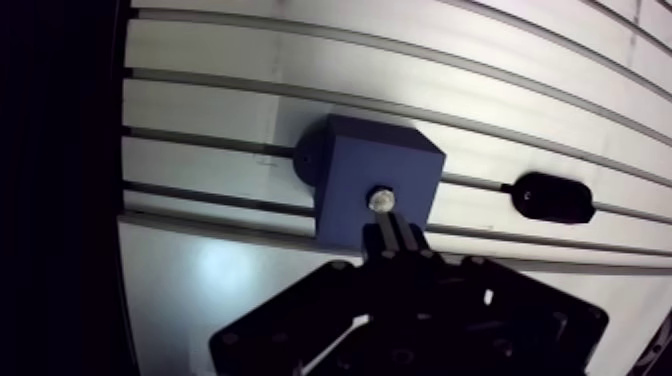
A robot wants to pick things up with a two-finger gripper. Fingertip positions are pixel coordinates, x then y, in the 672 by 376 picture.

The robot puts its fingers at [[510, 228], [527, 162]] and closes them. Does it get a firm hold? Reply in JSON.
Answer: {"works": false, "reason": "slips"}

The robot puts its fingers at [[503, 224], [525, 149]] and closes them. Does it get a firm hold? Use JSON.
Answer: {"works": false, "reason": "slips"}

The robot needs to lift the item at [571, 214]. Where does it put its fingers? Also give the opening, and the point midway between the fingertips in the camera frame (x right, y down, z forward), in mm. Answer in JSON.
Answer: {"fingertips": [[547, 229], [566, 170]], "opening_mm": 64, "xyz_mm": [233, 8, 329]}

